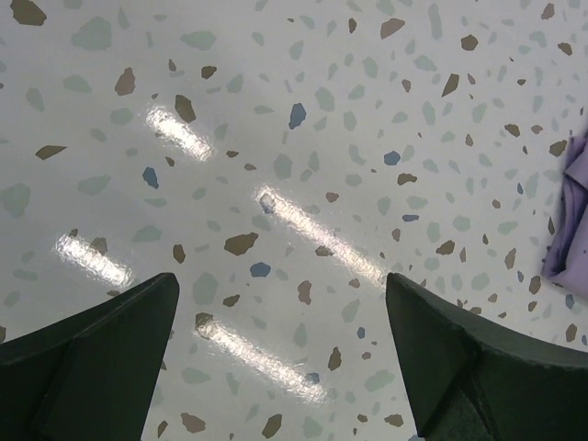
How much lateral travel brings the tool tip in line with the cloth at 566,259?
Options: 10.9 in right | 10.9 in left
10.9 in right
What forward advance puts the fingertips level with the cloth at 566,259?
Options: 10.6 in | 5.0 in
5.0 in
